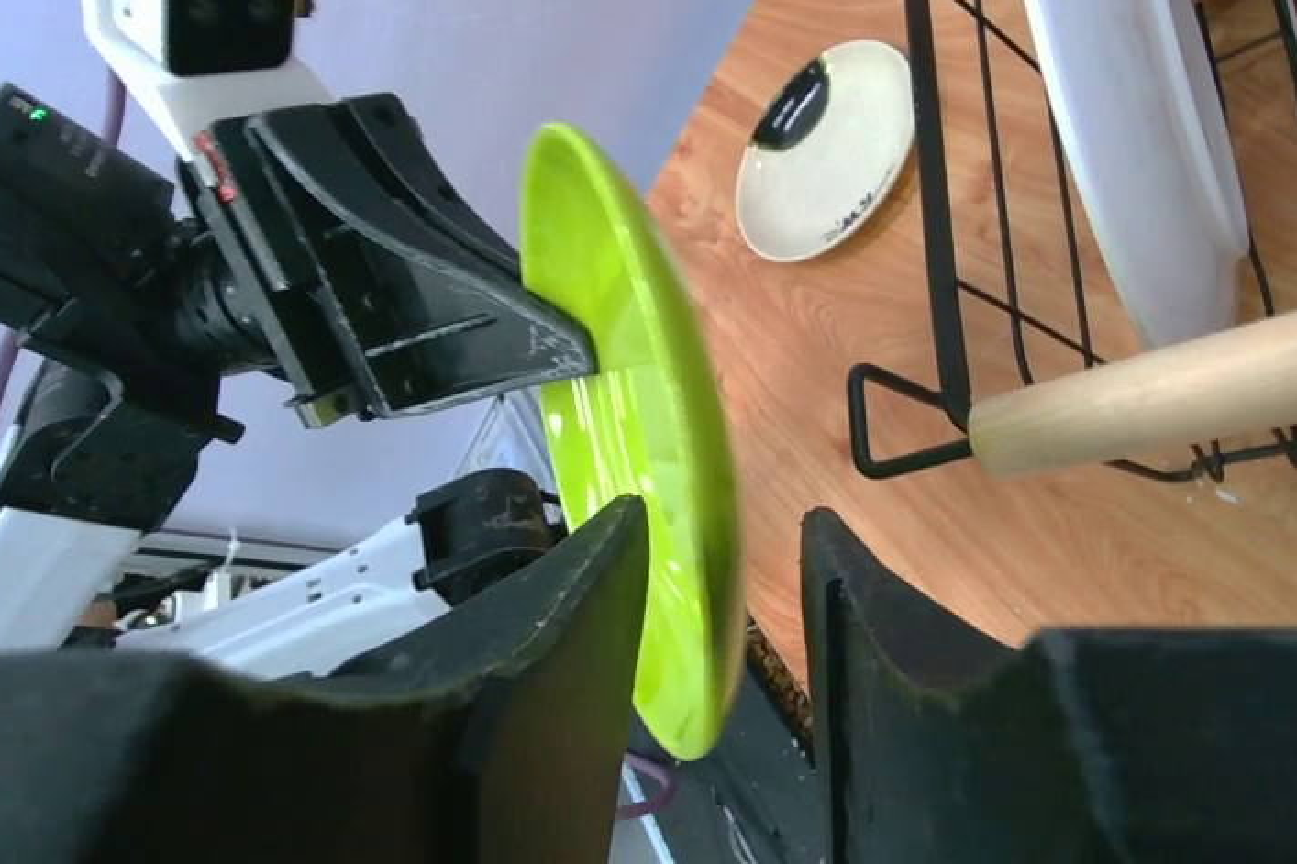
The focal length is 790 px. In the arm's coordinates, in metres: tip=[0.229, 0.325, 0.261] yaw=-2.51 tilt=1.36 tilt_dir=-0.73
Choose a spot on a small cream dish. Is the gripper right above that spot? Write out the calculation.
Small cream dish: at (828, 151)
Spot straight below the gripper: (1174, 633)
Gap right in the picture ≈ -0.150 m
Gap up in the picture ≈ 0.325 m
Picture right, in the arm's axes = (cos(yaw), sin(yaw)) = (cos(-2.51), sin(-2.51)) = (-0.807, -0.590)
Picture up, in the arm's axes = (-sin(yaw), cos(yaw)) = (0.590, -0.807)
Move = gap right · picture right + gap up · picture up = -0.150 · (-0.807, -0.590) + 0.325 · (0.590, -0.807) = (0.313, -0.174) m
Target = tip + move = (0.229, 0.325) + (0.313, -0.174) = (0.542, 0.151) m
Distance to move = √(0.313² + (-0.174)²) = 0.358 m
Lined up (within 0.02 m)? 0.358 ≥ 0.02, so no
